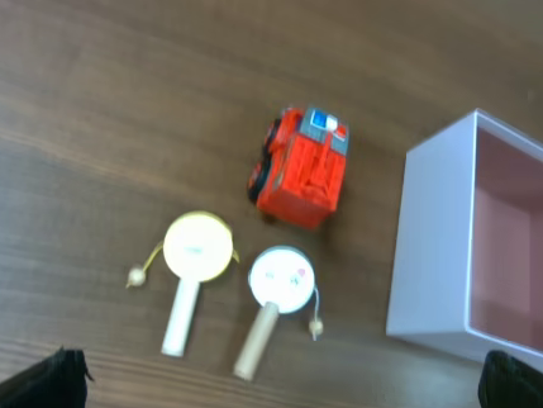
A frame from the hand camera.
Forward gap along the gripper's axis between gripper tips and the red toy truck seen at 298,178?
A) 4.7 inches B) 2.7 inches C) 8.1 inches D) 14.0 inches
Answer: C)
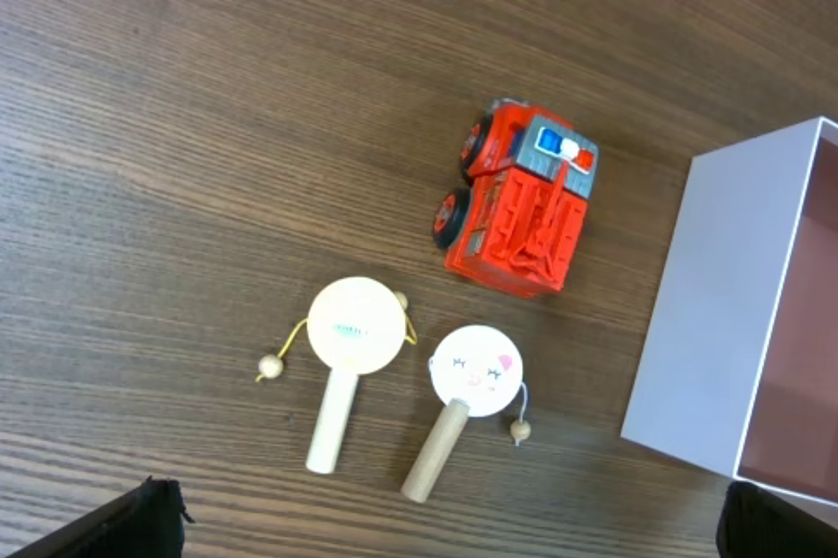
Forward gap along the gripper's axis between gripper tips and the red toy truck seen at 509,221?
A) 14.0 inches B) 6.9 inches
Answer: B)
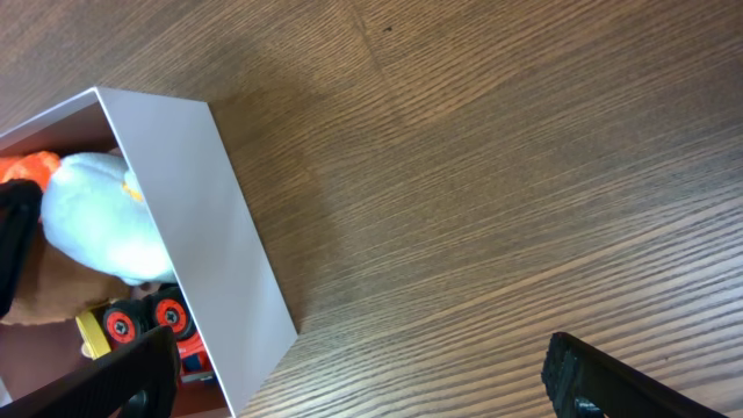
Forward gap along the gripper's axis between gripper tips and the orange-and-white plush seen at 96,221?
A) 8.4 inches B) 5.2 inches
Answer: B)
